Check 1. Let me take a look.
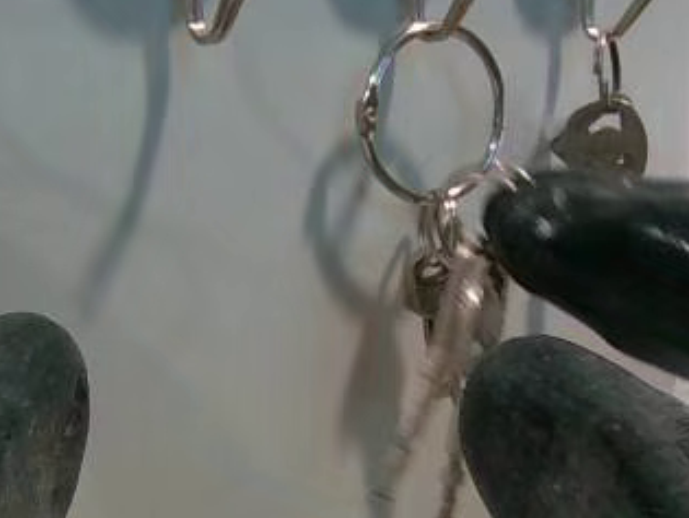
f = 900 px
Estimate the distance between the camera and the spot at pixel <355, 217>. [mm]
218 mm
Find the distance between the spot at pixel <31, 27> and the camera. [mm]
161 mm
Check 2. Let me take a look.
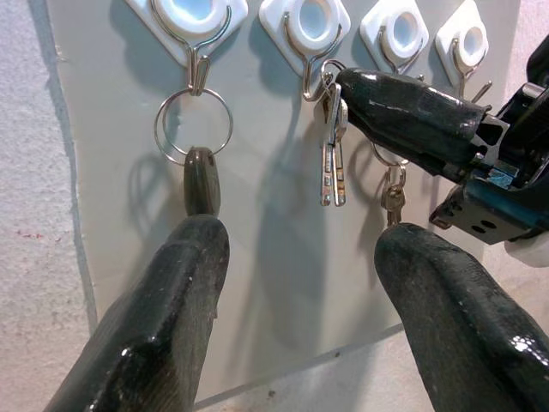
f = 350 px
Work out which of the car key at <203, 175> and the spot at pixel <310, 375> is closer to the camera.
the car key at <203, 175>
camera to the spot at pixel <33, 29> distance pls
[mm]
130 mm
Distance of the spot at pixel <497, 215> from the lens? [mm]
143 mm
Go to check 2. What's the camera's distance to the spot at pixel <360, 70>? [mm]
159 mm
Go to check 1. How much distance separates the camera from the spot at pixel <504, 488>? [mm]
98 mm
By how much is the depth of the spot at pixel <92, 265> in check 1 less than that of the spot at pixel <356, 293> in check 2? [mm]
63 mm
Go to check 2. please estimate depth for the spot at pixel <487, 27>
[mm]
239 mm
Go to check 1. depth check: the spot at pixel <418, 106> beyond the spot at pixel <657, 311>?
yes
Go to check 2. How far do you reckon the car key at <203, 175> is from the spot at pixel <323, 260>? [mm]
105 mm
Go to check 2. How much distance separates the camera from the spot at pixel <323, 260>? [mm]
217 mm
